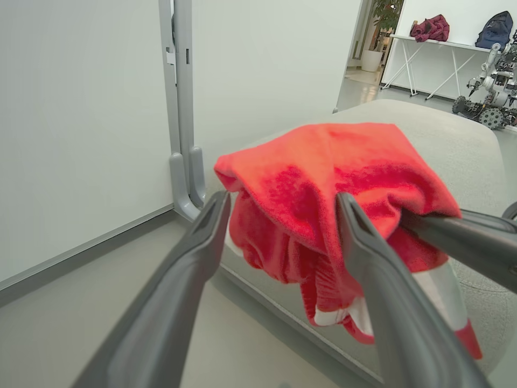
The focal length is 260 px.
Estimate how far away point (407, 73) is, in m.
3.748
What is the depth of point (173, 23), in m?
0.593
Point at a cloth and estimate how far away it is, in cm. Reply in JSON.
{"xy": [433, 28], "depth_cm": 326.5}
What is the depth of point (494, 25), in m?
3.018
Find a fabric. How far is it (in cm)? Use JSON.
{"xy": [495, 33], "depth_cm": 303.4}
